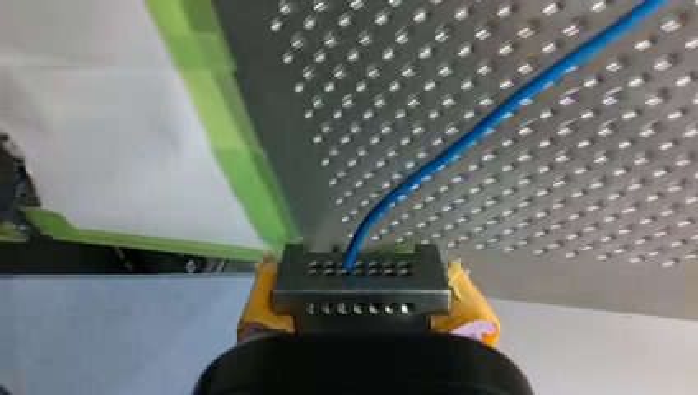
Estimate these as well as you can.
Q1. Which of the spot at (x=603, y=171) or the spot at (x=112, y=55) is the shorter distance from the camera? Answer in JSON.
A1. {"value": "spot at (x=603, y=171)"}

